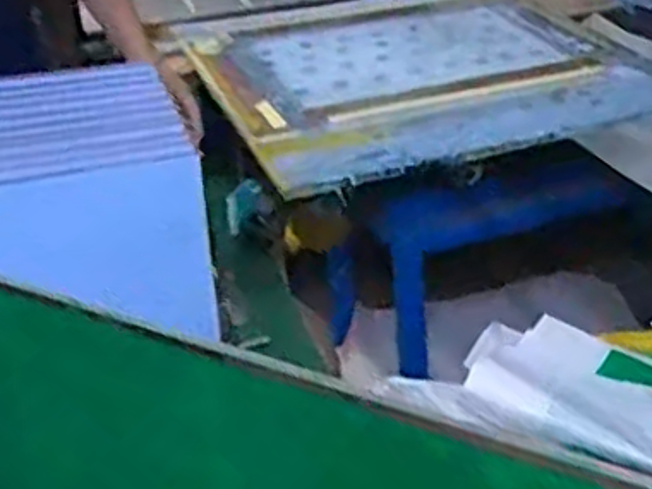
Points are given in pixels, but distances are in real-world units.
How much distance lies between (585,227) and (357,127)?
0.760 metres

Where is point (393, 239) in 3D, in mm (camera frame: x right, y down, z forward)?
(115, -9, 1681)

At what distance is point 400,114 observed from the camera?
1.521 meters

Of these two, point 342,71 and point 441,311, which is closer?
point 342,71

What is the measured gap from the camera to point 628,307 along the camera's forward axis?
213.2 centimetres

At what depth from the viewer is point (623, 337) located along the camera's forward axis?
132.2 cm

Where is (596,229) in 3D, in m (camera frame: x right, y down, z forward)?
(0.563, -0.030, 2.042)

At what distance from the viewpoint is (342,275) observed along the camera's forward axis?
2071mm

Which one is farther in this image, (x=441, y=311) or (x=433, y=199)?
(x=441, y=311)

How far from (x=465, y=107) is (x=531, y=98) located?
0.105m

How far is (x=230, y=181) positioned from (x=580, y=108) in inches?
55.32

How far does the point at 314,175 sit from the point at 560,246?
0.848 meters

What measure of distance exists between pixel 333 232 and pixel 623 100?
730mm

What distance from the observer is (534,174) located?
1.630 meters

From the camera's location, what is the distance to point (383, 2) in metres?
2.056

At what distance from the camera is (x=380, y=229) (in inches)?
66.64

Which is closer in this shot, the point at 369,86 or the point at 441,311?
the point at 369,86

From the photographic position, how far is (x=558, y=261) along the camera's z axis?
2.045 metres

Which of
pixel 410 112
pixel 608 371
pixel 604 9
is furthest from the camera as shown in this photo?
pixel 604 9

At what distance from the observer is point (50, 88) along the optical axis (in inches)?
48.19

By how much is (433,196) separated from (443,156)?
27.8 centimetres

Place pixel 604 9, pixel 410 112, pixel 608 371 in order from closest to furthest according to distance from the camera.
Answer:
1. pixel 608 371
2. pixel 410 112
3. pixel 604 9

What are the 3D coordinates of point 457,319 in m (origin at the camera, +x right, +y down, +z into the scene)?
(0.271, 0.155, 2.056)
